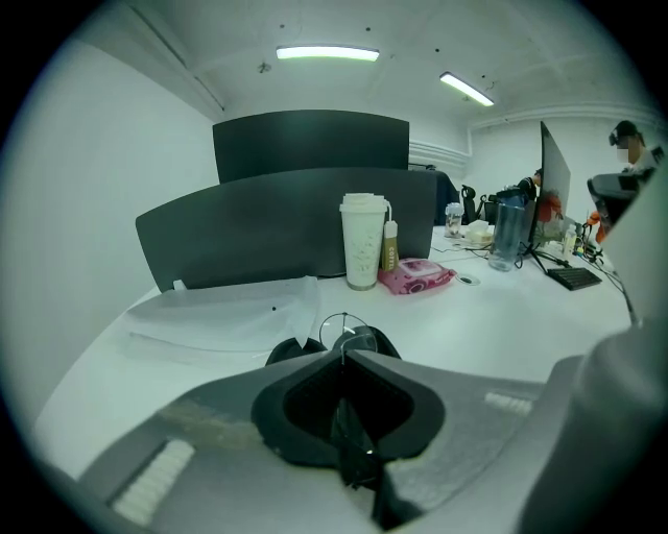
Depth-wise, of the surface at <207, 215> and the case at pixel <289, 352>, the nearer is the case at pixel <289, 352>.
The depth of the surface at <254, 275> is 35.3 centimeters.
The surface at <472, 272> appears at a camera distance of 36.6 centimeters.
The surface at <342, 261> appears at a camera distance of 37.9 centimeters.
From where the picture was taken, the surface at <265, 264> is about 34.7 centimeters away.
